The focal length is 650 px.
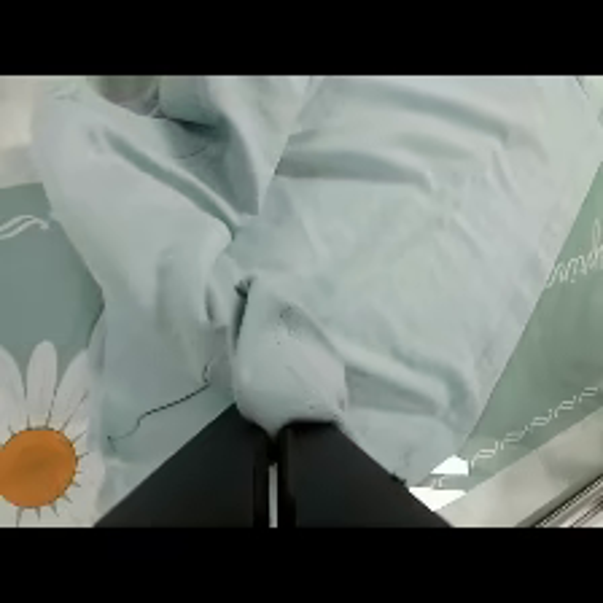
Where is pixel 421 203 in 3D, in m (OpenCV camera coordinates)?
(0.098, -0.076, 0.450)

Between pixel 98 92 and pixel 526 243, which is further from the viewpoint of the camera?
pixel 526 243

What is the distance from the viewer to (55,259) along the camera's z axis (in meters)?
0.32

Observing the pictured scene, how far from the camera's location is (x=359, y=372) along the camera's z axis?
40.7 cm

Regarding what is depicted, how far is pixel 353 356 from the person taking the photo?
0.41 meters

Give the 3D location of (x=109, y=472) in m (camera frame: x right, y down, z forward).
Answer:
(-0.086, 0.080, 0.322)

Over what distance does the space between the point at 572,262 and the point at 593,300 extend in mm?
44

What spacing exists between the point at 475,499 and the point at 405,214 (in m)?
0.21

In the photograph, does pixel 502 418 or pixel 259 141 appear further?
pixel 502 418

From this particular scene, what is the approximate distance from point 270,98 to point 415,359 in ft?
0.64

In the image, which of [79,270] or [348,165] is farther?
[348,165]

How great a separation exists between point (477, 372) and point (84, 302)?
0.29m

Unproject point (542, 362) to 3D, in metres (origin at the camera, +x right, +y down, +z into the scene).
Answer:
(0.210, 0.041, 0.521)

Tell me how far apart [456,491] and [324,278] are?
0.18 meters

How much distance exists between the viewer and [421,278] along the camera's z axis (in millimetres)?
448

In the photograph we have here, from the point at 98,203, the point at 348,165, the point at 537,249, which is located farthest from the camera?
the point at 537,249

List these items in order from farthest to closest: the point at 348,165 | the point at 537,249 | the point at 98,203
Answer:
the point at 537,249 → the point at 348,165 → the point at 98,203

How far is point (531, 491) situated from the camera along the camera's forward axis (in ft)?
1.64

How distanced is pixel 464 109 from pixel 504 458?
263 mm

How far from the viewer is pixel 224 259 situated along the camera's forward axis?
35.6cm

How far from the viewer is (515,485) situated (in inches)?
19.26

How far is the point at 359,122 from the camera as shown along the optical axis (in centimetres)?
42.4

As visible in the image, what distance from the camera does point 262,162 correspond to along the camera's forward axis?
14.54 inches
